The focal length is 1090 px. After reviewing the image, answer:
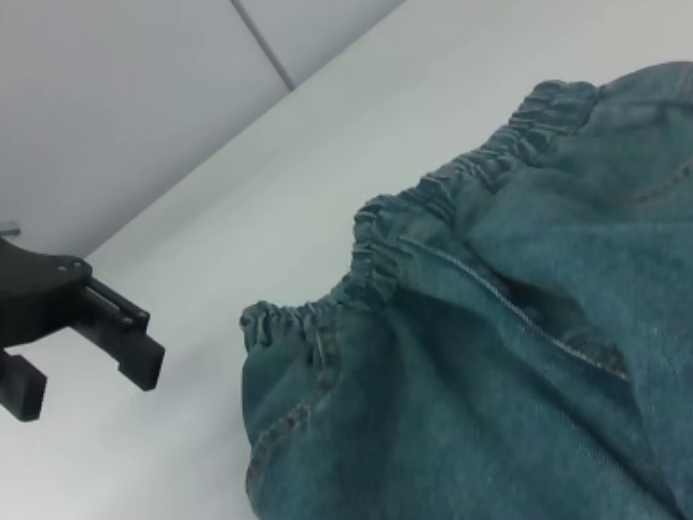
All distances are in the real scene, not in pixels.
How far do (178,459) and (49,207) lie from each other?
0.343m

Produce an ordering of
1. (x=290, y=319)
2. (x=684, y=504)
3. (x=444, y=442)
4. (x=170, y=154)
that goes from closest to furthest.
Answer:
(x=684, y=504) < (x=444, y=442) < (x=290, y=319) < (x=170, y=154)

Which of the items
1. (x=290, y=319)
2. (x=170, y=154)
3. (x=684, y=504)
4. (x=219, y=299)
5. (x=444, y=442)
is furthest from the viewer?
(x=170, y=154)

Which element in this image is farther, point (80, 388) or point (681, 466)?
point (80, 388)

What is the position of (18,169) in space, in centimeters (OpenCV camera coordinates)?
(-24.3, -6.7, 80.3)

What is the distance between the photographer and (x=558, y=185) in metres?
0.474

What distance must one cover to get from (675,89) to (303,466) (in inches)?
8.94

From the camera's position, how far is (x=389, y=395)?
0.479 m

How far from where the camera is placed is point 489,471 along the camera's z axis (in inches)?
16.19

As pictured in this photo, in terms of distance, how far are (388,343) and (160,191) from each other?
15.89 inches

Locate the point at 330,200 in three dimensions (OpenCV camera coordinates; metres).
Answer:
(-0.010, -0.037, 0.681)

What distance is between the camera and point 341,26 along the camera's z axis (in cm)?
88.1

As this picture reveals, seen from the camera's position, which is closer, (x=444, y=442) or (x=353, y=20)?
(x=444, y=442)

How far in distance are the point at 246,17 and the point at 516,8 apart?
208 millimetres

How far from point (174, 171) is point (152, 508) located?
38.8 cm

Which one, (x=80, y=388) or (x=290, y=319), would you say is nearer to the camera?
(x=290, y=319)

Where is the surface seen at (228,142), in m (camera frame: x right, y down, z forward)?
(-0.094, -0.094, 0.874)

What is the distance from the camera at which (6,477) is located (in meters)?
0.639

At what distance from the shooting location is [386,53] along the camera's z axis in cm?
83.2

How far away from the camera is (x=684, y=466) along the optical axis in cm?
34.5

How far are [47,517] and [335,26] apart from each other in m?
0.467

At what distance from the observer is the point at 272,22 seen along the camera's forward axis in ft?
2.794

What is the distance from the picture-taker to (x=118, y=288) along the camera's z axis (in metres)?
0.766
